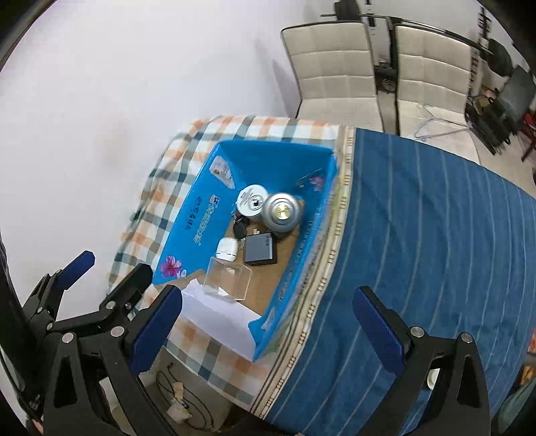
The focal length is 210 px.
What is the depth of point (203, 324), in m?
0.292
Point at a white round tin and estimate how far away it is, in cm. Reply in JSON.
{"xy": [252, 202], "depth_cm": 39.2}
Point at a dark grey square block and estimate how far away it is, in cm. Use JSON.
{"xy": [260, 249], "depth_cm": 36.8}
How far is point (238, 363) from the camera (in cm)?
34.1
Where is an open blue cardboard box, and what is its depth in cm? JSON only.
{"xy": [198, 221], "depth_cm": 39.6}
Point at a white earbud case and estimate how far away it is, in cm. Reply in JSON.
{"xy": [227, 249], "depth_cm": 40.2}
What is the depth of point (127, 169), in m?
0.475
